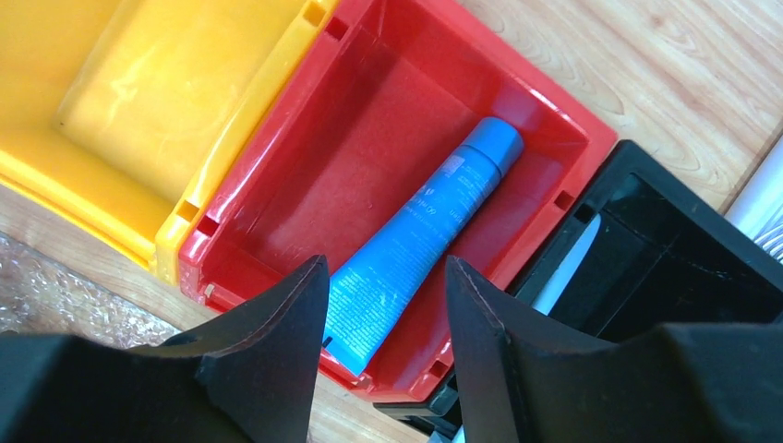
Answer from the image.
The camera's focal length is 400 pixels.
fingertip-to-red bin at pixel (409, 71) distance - 5 inches
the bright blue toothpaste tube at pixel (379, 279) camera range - 8 inches
